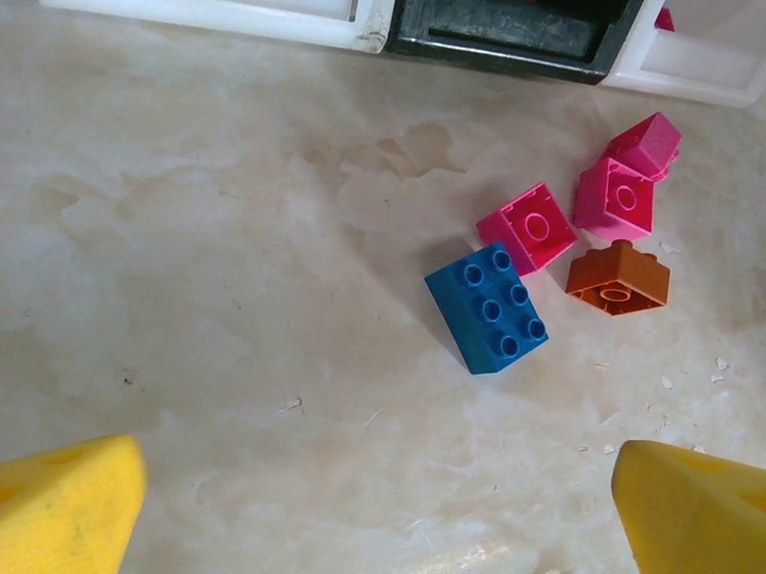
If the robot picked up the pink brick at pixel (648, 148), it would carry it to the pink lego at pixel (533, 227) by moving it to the left in the frame.
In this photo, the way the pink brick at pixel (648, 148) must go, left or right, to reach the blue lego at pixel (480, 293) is left.
